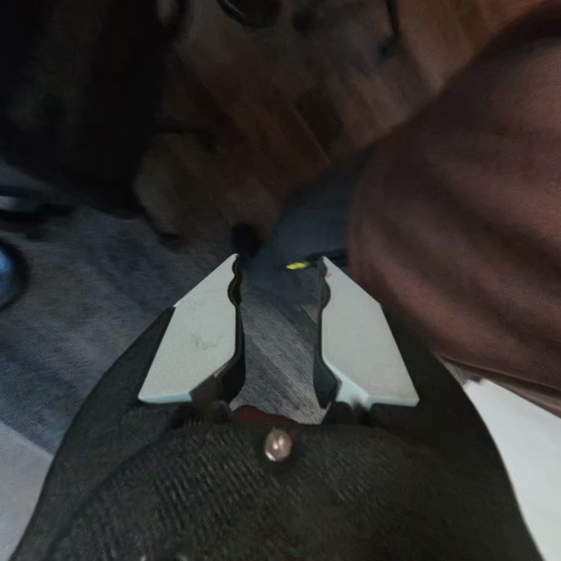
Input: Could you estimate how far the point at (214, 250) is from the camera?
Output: 89.3 cm
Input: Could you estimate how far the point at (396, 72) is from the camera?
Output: 107.6 cm
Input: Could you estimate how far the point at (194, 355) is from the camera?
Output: 7.4 cm
